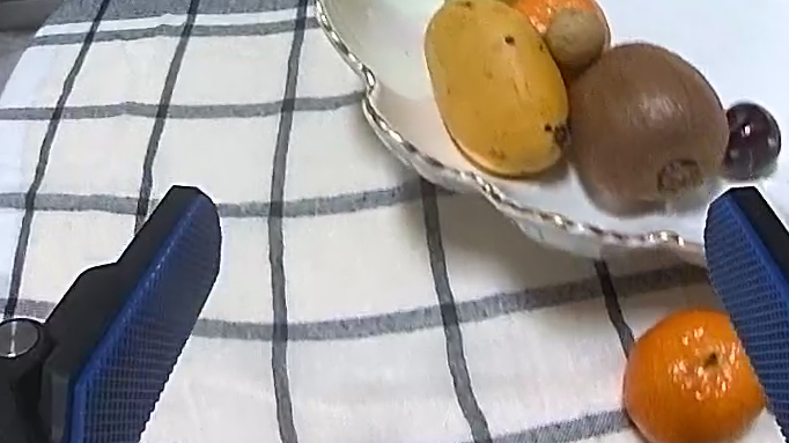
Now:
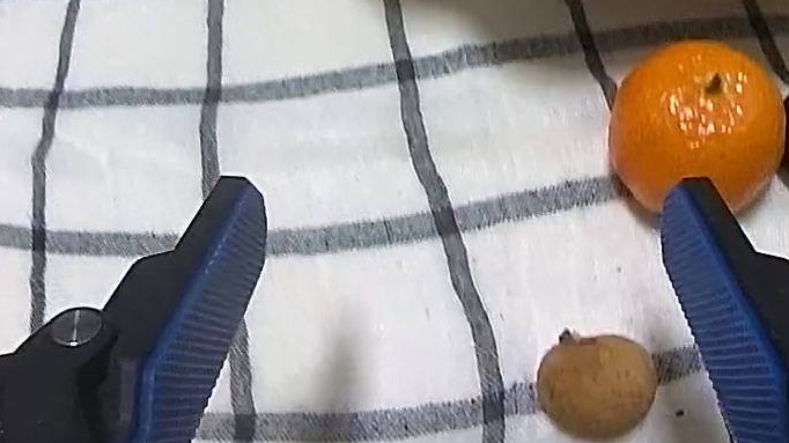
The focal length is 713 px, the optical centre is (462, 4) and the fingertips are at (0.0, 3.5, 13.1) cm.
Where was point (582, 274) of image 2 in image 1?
out of view
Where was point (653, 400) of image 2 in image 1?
out of view
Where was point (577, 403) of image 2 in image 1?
out of view
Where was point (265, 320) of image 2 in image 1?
out of view
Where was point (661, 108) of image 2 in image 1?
[666, 377]
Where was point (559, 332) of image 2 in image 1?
out of view
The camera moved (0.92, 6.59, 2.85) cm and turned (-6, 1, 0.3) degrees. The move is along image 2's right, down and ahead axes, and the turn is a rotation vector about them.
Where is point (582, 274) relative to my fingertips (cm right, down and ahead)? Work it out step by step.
Same point in image 1: out of view, so can't triangulate
Estimated depth ≈ 17.4 cm
Right of the camera ≈ 3.1 cm
Down from the camera ≈ 7.0 cm
From the fingertips = (right, down, depth) − fingertips = (3.1, 7.0, 17.4) − (0.0, 3.5, 13.1) = (3.1, 3.5, 4.3) cm
Between the fingers? no
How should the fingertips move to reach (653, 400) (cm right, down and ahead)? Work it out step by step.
Same point in image 1: out of view, so can't triangulate
Estimated depth ≈ 13.9 cm
Right of the camera ≈ 4.3 cm
Down from the camera ≈ 9.0 cm
From the fingertips = (right, down, depth) − fingertips = (4.3, 9.0, 13.9) − (0.0, 3.5, 13.1) = (4.3, 5.5, 0.8) cm
Between the fingers? no
